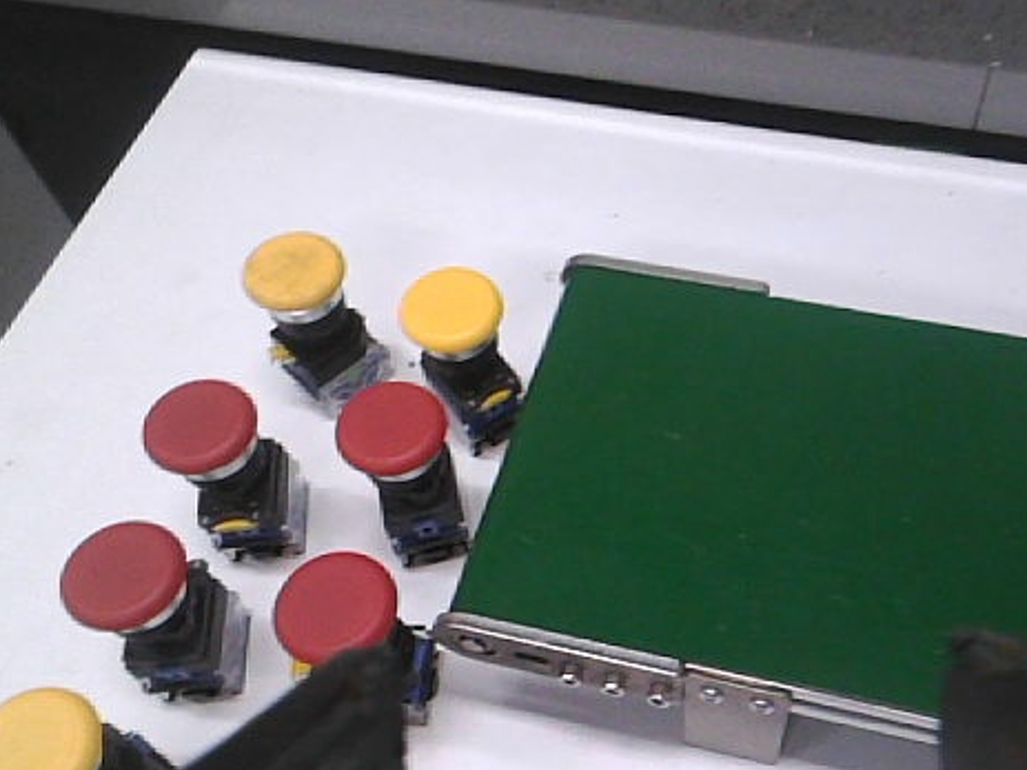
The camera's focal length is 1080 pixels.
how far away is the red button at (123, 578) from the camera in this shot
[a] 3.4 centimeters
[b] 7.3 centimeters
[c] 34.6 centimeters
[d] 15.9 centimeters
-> c
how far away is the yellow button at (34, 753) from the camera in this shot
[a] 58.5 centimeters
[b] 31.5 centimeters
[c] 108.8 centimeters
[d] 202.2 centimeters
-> b
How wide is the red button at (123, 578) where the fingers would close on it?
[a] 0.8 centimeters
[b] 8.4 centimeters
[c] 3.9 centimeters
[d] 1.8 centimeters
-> c
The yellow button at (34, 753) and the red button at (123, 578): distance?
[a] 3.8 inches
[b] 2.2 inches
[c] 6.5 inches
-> b
